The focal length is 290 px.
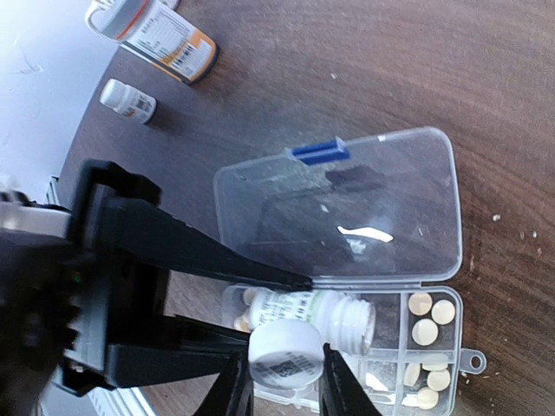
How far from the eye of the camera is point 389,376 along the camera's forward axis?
12.0 cm

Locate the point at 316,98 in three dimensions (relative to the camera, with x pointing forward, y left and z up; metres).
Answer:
(0.182, -0.023, 0.070)

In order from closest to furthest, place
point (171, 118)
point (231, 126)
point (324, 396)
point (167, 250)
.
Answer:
point (324, 396), point (167, 250), point (231, 126), point (171, 118)

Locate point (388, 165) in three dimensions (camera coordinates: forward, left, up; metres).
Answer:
(0.148, -0.057, 0.021)

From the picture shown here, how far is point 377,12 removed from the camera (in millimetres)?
169

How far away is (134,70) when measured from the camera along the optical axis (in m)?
0.37

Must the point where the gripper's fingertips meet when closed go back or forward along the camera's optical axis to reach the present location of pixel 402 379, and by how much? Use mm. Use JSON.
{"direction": "forward", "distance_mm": 24}

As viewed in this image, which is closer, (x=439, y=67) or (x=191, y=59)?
(x=439, y=67)

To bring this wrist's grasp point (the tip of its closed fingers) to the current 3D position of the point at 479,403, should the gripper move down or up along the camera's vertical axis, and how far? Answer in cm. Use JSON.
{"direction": "down", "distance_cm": 3.9}

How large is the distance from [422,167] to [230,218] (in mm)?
127

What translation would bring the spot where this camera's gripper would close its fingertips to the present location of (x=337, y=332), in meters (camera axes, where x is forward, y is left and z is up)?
(0.008, -0.019, 0.008)

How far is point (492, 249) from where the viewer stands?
111 millimetres

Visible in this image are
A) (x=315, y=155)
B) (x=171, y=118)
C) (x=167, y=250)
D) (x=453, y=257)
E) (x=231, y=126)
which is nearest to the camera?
(x=167, y=250)

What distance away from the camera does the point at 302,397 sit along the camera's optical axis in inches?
2.50

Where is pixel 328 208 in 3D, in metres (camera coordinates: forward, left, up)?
(0.162, -0.026, -0.001)

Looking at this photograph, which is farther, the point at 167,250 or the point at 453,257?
the point at 453,257

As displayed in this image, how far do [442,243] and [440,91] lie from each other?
0.273ft

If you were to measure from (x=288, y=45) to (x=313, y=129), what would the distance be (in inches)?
3.35

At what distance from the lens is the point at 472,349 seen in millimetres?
105

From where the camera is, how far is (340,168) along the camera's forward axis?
163 mm

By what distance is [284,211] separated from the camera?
17.7 centimetres

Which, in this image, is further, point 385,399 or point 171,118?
point 171,118

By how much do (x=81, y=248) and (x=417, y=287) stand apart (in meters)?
0.14

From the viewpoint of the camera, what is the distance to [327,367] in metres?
0.08

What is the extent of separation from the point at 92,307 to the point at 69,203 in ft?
1.45

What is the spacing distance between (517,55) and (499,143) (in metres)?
0.06

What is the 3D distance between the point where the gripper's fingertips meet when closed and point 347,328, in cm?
2.5
